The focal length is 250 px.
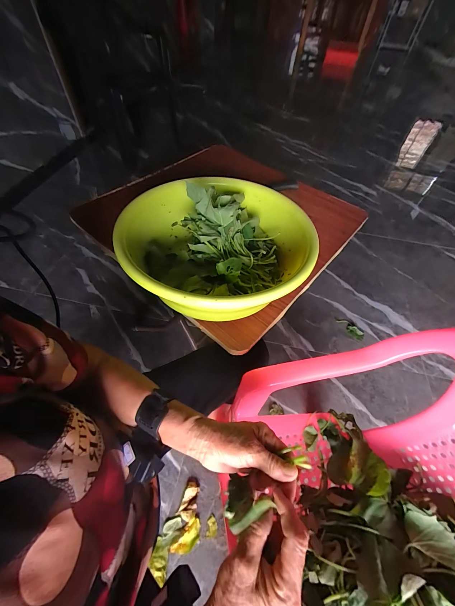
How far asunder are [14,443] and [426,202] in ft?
7.828

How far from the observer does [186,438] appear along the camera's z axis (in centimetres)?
29.6

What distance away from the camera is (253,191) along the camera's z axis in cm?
55.0

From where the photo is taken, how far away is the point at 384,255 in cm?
131.1

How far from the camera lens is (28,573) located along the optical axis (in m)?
0.171

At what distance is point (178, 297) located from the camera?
34.2 cm

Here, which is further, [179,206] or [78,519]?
[179,206]

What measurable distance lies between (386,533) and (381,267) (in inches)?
45.93

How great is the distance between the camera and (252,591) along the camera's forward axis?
21.7 cm

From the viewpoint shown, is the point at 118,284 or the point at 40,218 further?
the point at 40,218

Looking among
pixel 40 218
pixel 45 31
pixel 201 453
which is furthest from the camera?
pixel 45 31

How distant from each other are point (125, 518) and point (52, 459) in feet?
0.520

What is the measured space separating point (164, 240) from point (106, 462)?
1.406ft

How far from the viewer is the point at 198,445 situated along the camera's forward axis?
28.9 cm

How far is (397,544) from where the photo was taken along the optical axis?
0.364m

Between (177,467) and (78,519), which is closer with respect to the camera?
(78,519)

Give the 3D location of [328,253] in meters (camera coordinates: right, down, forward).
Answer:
(0.242, -0.120, 0.599)

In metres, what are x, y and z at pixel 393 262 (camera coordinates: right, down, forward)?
(0.857, -0.208, 1.285)

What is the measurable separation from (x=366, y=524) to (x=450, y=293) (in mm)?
1229

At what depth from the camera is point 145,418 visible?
11.97 inches

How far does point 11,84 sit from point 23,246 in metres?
1.230

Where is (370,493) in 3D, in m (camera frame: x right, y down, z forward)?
(0.230, 0.308, 0.401)

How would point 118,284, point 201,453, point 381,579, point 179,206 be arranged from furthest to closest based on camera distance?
point 118,284, point 179,206, point 381,579, point 201,453
